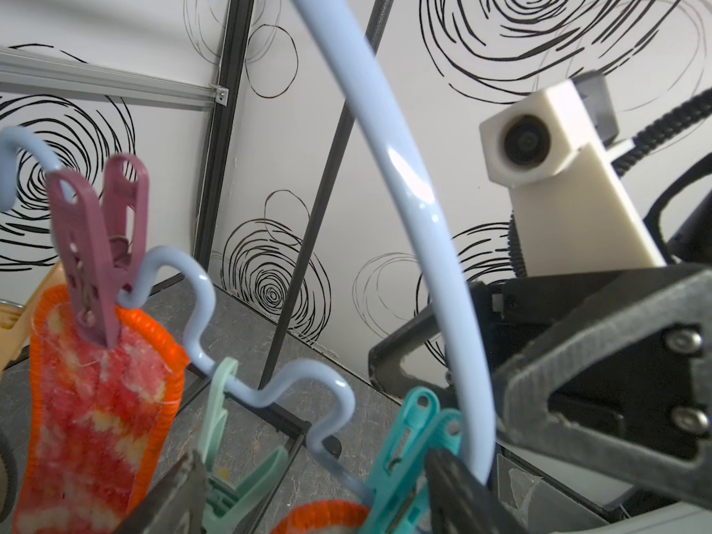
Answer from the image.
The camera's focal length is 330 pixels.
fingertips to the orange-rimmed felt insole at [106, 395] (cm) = 7.9
